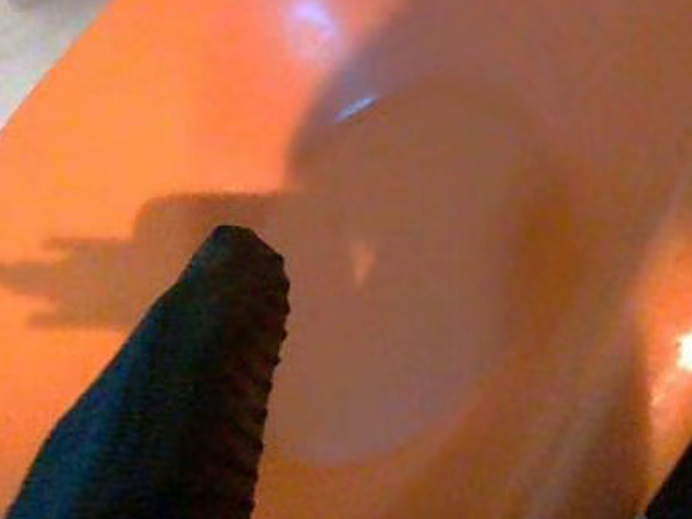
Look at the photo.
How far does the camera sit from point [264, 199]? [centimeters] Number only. 20.8
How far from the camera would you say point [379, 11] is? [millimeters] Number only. 189
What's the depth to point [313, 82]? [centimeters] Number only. 20.3
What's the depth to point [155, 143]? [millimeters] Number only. 211
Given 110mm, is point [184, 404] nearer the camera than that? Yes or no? yes
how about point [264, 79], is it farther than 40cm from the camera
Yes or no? no
